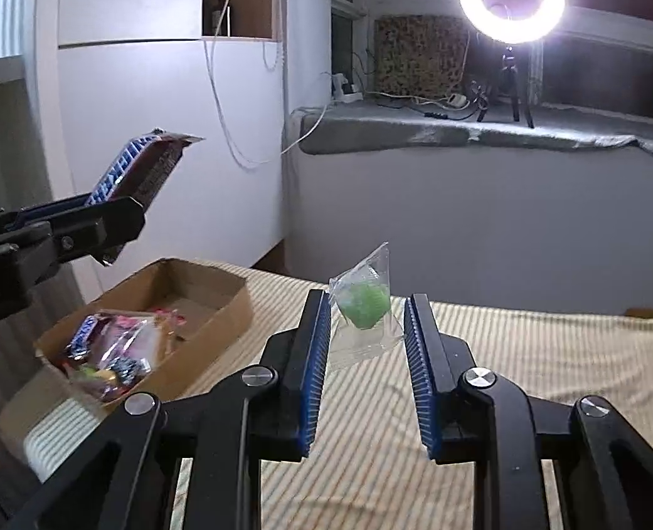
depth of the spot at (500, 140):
0.74 metres
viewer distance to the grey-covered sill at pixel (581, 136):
0.68 metres
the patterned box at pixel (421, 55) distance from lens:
1.29 metres
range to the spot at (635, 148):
0.62 metres
